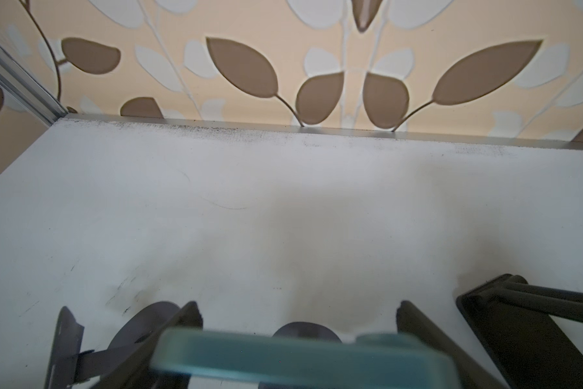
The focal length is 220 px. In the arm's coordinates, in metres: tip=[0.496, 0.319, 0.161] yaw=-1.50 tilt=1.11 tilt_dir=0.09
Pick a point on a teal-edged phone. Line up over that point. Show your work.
Teal-edged phone: at (300, 357)
Spot straight below the gripper: (304, 340)
Gap right in the image ≈ 0.003 m
Gap up in the image ≈ -0.015 m
Image right, in the arm's axes = (cos(yaw), sin(yaw)) = (cos(-1.50), sin(-1.50)) = (0.071, -0.997)
Image up, in the arm's axes = (-sin(yaw), cos(yaw)) = (0.997, 0.071)
Move = gap right × image right + gap up × image up = 0.003 × (0.071, -0.997) + (-0.015) × (0.997, 0.071) = (-0.015, -0.004) m
New position = tip + move = (0.496, 0.319) + (-0.015, -0.004) = (0.481, 0.315) m
Distance to move = √((-0.015)² + (-0.004)²) = 0.016 m
Lined up before the move (within 0.02 m)? 0.016 < 0.02, so yes
